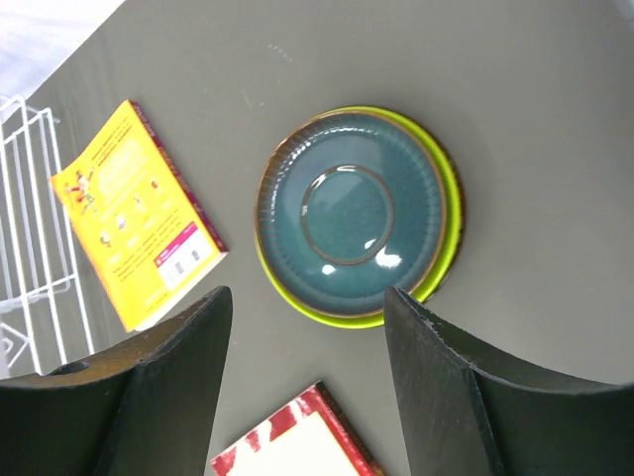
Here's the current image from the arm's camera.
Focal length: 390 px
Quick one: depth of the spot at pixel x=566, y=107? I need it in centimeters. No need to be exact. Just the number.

24

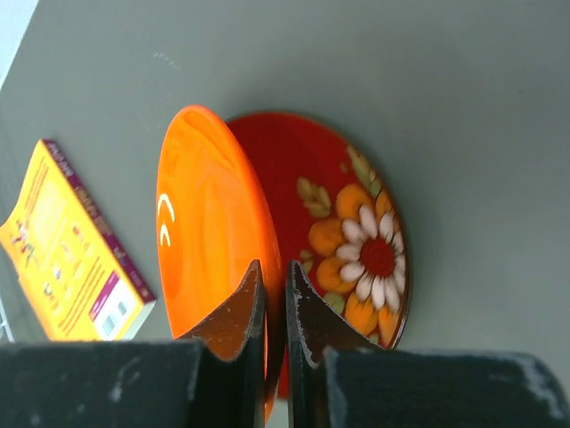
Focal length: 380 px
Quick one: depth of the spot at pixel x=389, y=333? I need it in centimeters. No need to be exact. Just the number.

17

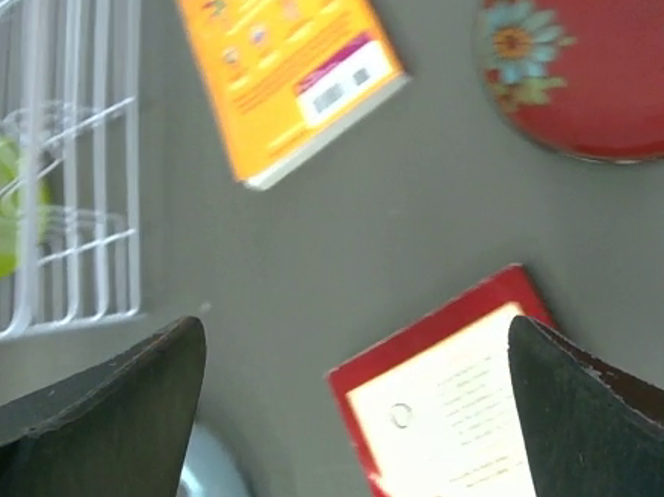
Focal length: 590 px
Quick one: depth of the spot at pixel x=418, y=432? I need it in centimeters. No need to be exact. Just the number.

31

